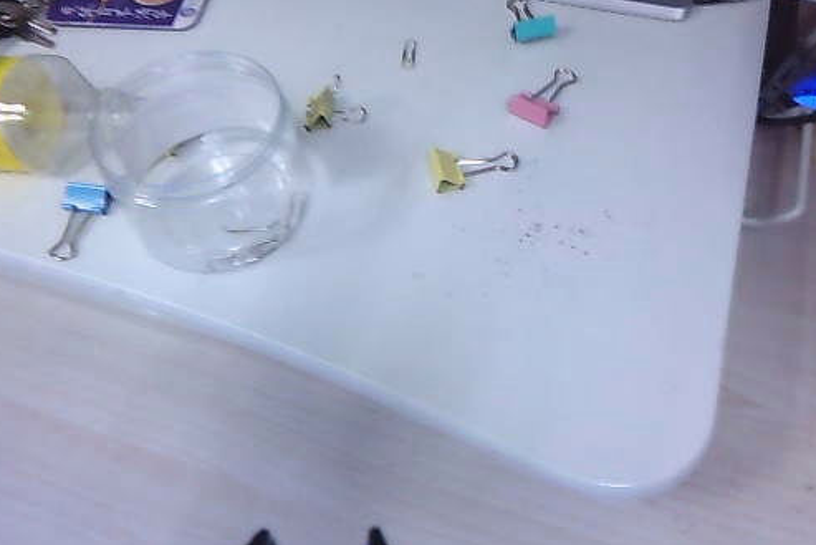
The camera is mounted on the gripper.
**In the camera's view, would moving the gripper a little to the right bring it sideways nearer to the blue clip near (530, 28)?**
yes

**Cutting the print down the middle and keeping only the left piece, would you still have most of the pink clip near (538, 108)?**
no

